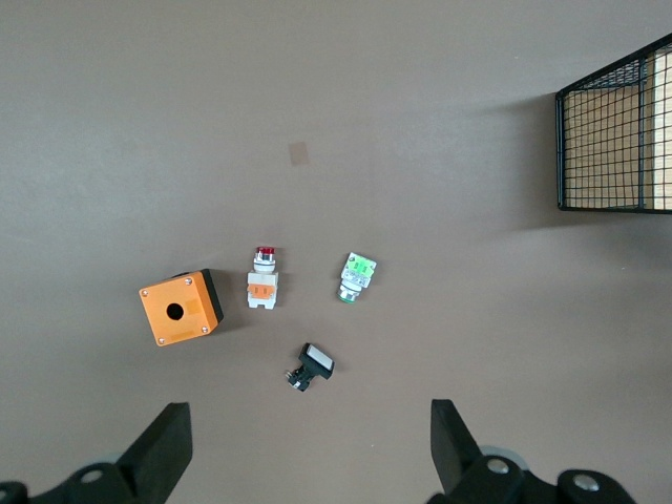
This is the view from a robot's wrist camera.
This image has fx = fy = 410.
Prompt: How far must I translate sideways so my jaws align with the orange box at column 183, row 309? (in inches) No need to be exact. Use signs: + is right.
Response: -7

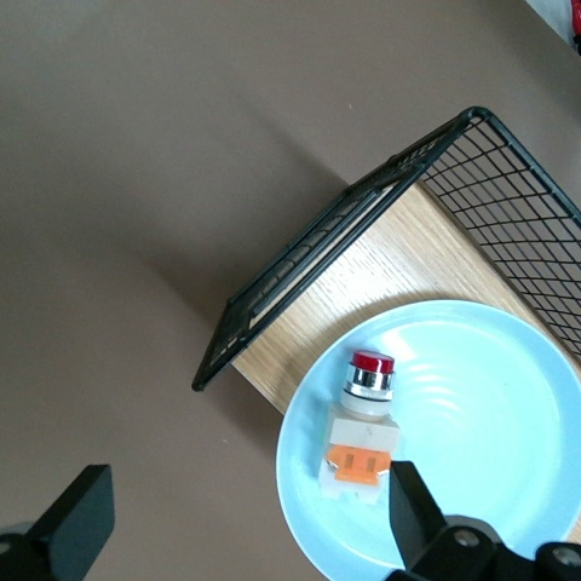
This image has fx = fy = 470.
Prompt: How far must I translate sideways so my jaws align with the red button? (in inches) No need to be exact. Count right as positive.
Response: +2

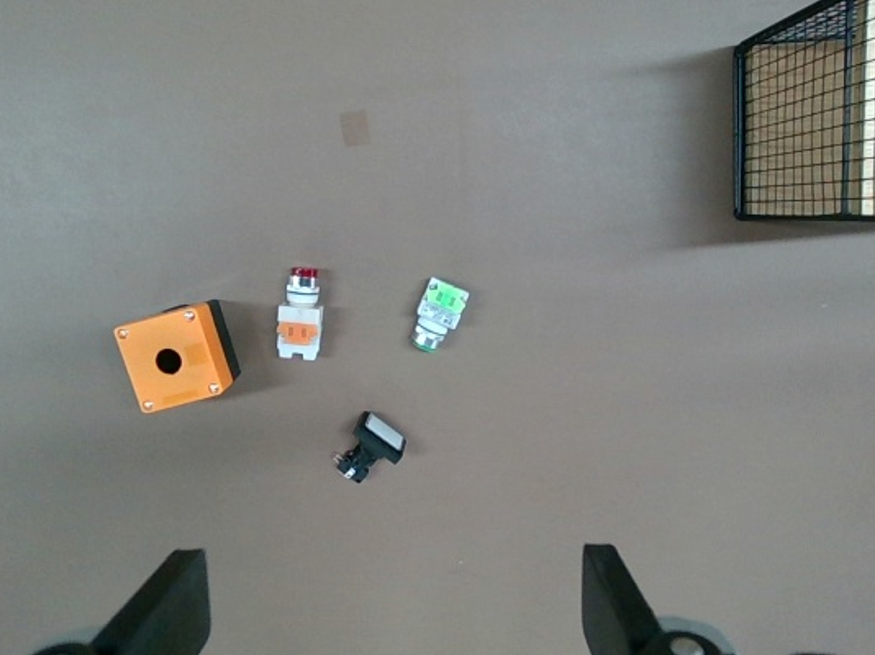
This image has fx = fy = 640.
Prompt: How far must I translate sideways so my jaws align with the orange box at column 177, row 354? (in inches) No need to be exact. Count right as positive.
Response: -8

